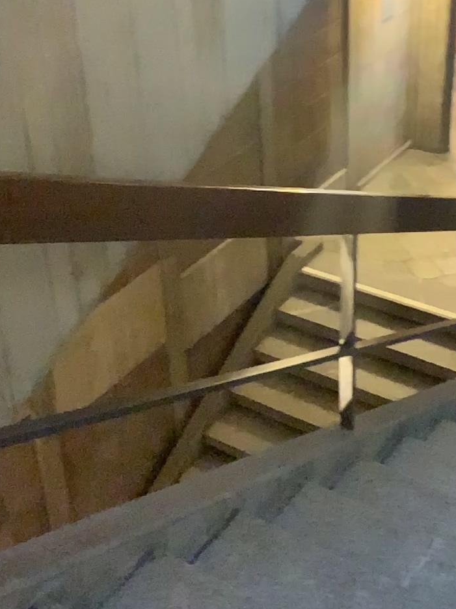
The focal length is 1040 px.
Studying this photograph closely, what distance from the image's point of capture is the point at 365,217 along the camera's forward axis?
275 cm

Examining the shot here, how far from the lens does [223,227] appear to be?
2238mm

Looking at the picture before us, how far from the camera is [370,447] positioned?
11.0 ft

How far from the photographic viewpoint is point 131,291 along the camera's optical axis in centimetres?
235

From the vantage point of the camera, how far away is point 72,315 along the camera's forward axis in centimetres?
224

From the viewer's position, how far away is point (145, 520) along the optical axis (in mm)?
2362

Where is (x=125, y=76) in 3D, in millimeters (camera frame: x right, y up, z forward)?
(-216, 483, 2170)

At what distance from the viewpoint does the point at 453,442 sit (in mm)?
3704

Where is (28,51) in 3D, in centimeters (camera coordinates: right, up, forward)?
(-38, 48, 193)

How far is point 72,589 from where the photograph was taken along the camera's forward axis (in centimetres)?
212

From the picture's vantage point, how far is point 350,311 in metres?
3.58
